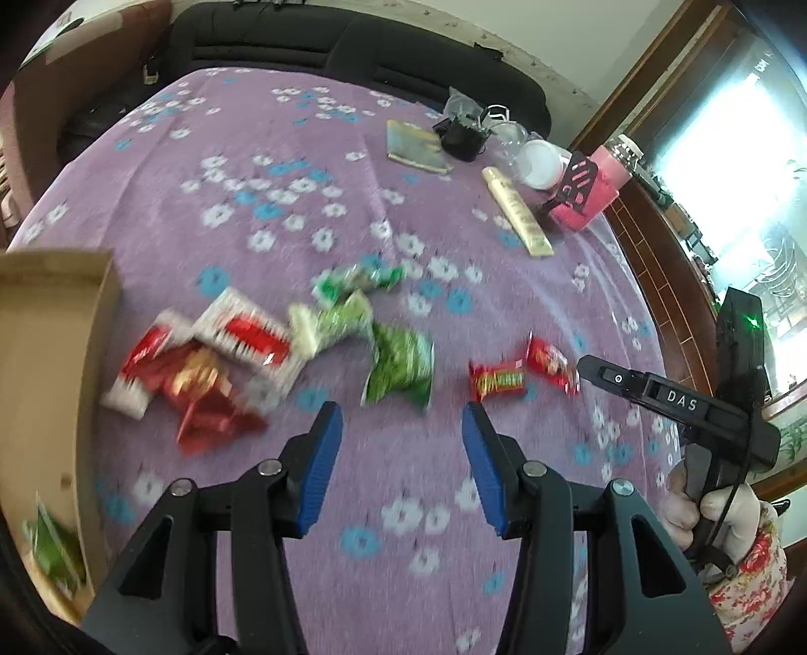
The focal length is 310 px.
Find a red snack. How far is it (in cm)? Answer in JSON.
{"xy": [544, 360], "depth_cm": 24.5}
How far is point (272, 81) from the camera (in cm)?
34.2
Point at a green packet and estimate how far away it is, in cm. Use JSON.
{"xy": [402, 351], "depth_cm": 18.0}
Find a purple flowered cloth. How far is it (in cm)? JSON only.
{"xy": [250, 180], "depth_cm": 23.3}
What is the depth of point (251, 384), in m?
0.165
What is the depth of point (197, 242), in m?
0.189
